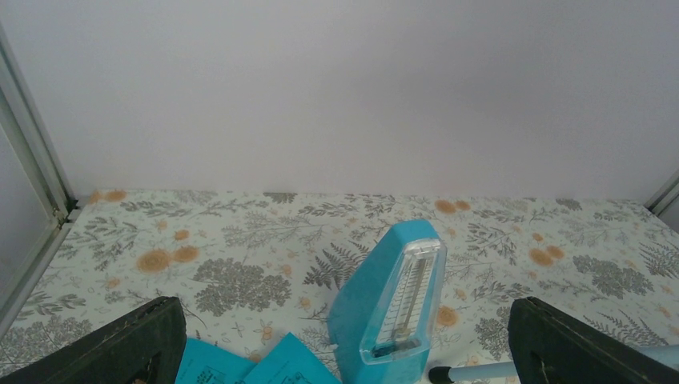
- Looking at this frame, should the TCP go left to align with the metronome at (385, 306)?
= no
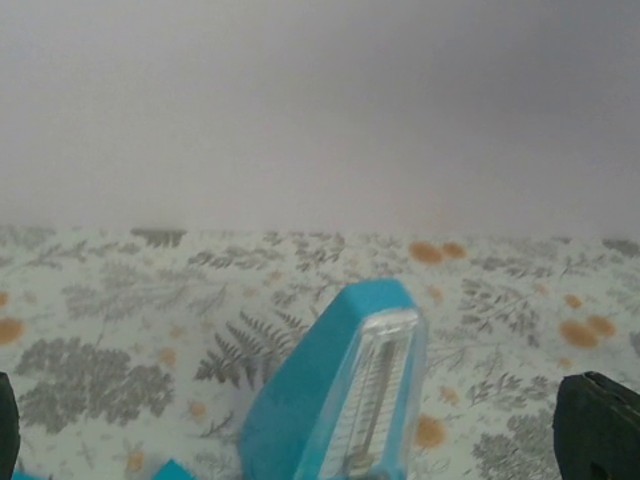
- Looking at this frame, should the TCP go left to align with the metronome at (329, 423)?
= no
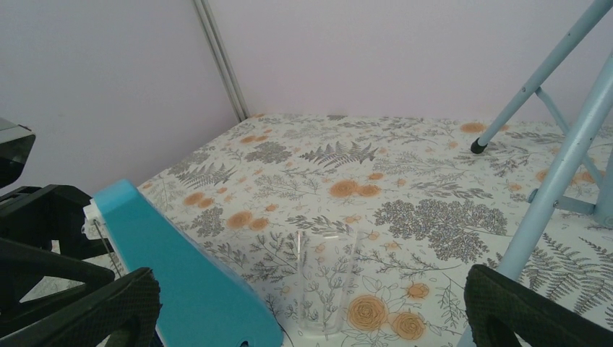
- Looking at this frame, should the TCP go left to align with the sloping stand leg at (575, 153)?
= no
